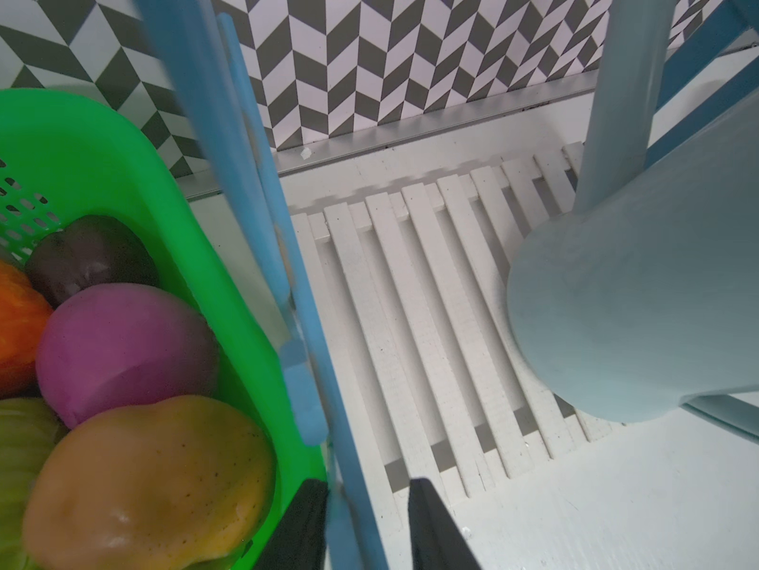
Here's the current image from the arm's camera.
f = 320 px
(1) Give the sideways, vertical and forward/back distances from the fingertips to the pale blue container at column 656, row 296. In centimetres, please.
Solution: right 15.5 / up 1.7 / forward 7.3
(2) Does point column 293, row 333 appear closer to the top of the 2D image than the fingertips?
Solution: yes
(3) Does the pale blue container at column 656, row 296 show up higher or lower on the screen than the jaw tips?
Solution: higher
